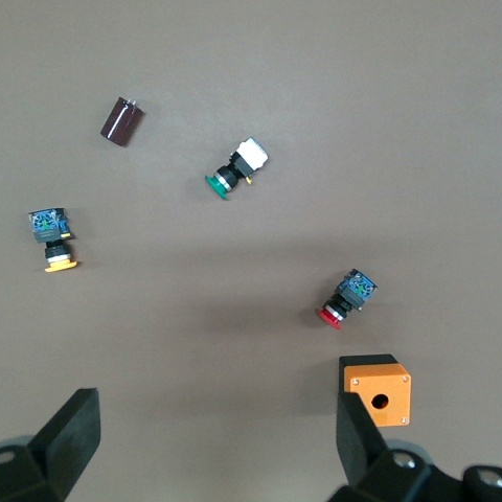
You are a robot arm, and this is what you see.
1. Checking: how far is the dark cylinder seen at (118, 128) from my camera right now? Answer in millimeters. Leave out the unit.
483
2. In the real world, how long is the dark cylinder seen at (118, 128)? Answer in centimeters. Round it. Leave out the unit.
5
